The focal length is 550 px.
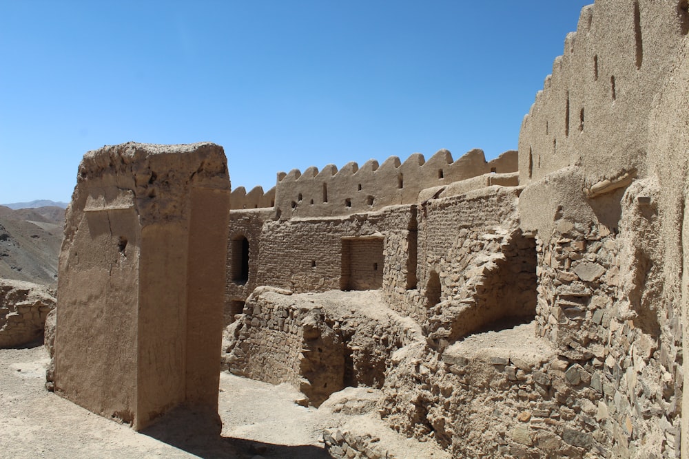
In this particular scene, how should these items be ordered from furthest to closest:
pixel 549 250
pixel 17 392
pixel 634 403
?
1. pixel 17 392
2. pixel 549 250
3. pixel 634 403

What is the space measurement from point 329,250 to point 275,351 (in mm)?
3450

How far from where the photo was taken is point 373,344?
9.53m

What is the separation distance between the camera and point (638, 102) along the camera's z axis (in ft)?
12.7

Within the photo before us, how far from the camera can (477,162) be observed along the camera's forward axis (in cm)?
1061

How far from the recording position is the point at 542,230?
570 cm

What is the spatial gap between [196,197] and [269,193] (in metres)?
11.0

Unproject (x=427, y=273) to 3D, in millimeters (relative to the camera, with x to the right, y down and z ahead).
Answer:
(1436, 763, 9477)

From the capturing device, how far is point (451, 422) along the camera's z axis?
5.58 metres

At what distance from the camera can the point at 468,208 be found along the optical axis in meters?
8.13

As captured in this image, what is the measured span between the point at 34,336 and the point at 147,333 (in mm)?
4898

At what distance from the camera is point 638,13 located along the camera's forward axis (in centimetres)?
400

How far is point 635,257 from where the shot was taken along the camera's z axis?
359 centimetres

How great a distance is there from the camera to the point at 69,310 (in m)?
6.45

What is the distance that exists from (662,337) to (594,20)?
313 cm

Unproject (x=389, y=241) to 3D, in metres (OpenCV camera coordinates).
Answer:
(0.94, 0.24, 11.44)

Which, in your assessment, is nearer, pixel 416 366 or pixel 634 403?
pixel 634 403

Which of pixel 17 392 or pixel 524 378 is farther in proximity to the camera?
pixel 17 392

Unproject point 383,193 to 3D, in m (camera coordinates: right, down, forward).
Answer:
(0.90, -0.83, 12.69)

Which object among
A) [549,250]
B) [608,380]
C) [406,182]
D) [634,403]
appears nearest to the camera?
[634,403]

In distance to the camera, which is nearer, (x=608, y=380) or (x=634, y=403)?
(x=634, y=403)

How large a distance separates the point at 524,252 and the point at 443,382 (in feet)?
6.34

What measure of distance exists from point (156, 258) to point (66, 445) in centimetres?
188
